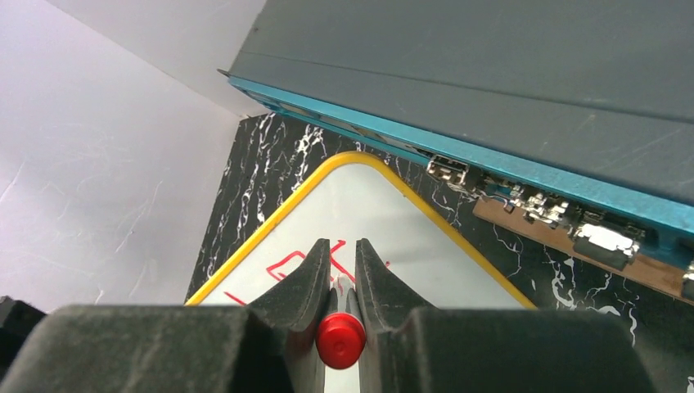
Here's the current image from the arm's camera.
the marker seen at (340, 339) camera distance (inches): 3.2
point (236, 41) camera distance (inches): 22.7
point (25, 180) camera distance (inches): 22.6
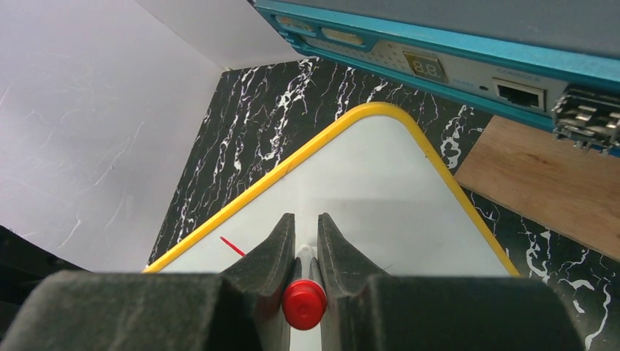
the marker seen at (304, 301) camera distance (inches): 3.2
point (517, 20) camera distance (inches): 3.3
the short red stroke seen at (232, 246) camera distance (inches): 8.3
